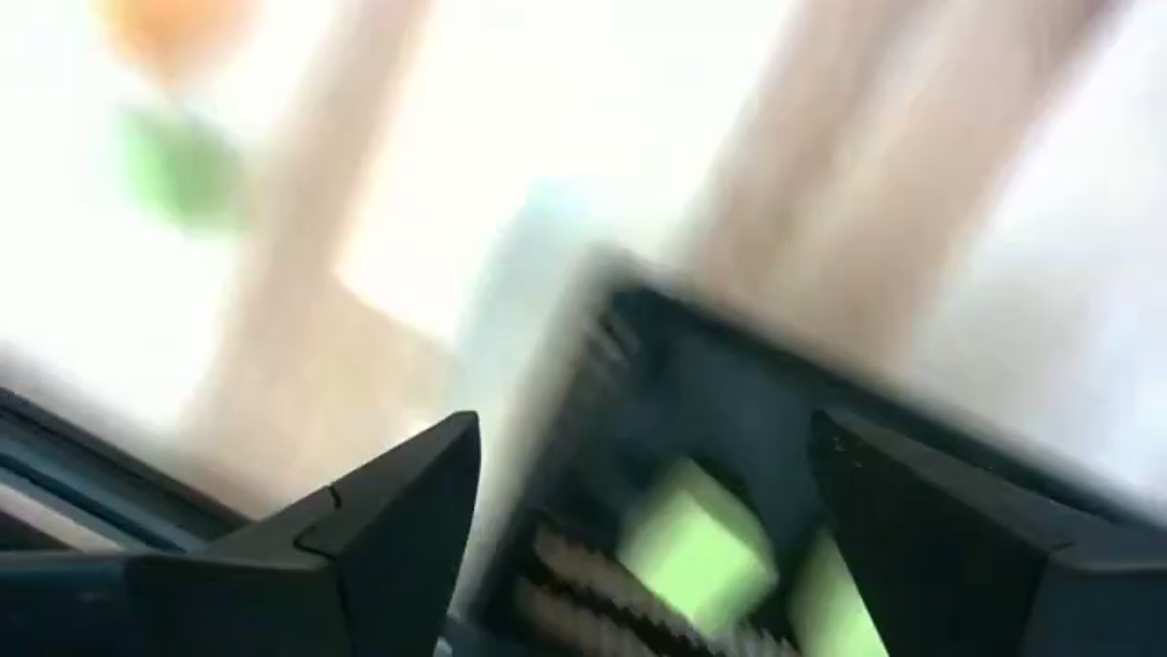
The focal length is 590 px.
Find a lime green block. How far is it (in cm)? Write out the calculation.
Pixel: (695, 550)
Opposite edges: (658, 598), (744, 506)
Size in the image = √((744 - 658)² + (598 - 506)²) = 126 px
Real size ≈ 4.0 cm
Distance = focal length · real size / size in the image = 590 · 4.0 / 126 = 18.7 cm
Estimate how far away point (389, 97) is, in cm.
19.9
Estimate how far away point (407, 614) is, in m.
0.08
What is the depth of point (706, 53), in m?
0.18
